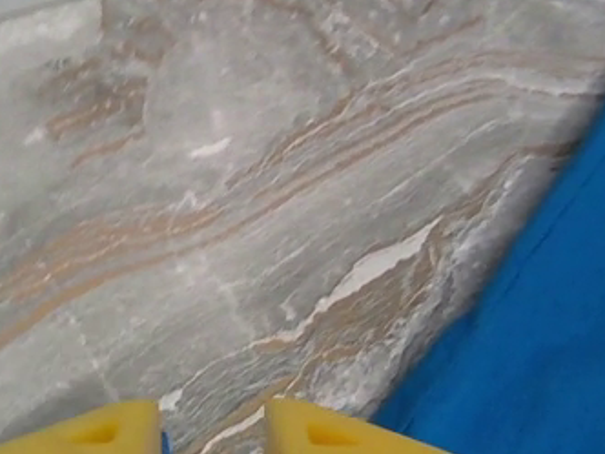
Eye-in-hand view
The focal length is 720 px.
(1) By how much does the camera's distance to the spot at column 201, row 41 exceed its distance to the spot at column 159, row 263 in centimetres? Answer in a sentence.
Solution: The gap is 3.2 cm.
